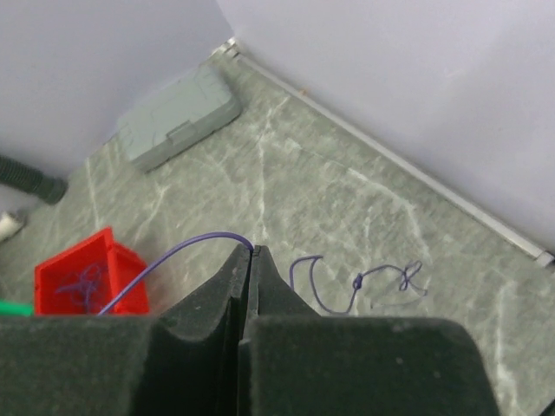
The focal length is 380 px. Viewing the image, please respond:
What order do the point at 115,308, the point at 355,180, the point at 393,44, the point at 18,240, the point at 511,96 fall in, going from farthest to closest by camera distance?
the point at 18,240 > the point at 355,180 > the point at 115,308 > the point at 393,44 > the point at 511,96

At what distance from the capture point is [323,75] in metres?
0.554

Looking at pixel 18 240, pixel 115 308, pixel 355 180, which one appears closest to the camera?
pixel 115 308

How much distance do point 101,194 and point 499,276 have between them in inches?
23.07

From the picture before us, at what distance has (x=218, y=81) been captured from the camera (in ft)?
1.978

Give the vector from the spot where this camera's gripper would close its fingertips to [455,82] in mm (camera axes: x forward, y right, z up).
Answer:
(206, 177, 135)

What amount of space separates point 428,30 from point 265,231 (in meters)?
0.292

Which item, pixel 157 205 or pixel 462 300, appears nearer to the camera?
pixel 462 300

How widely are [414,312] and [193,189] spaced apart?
13.82 inches

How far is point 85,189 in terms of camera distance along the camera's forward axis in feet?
2.125

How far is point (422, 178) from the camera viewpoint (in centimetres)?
47.0

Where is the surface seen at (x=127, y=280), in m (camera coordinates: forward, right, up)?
(0.466, -0.188, -0.091)

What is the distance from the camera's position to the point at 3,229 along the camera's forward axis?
625 mm

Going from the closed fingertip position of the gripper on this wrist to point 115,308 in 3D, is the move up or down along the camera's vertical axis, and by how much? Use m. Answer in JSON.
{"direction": "down", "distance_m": 0.095}

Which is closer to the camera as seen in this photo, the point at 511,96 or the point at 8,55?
the point at 511,96

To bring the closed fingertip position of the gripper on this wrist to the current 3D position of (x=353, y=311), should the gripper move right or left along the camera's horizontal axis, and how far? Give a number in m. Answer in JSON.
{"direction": "right", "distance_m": 0.094}

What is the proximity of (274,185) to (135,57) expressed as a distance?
0.354 meters

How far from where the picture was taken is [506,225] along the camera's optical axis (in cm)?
42.3

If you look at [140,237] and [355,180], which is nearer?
[355,180]

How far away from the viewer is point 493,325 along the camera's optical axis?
37.3cm

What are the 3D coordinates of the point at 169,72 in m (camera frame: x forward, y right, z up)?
(0.701, -0.204, 0.256)

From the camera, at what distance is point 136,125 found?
61.4 cm

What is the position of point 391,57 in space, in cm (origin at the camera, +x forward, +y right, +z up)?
(40.3, 12.1, 16.0)

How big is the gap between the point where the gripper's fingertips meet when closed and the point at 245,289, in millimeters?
51

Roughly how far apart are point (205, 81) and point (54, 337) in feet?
2.065

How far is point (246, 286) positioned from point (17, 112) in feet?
2.146

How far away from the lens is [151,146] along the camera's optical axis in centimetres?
58.2
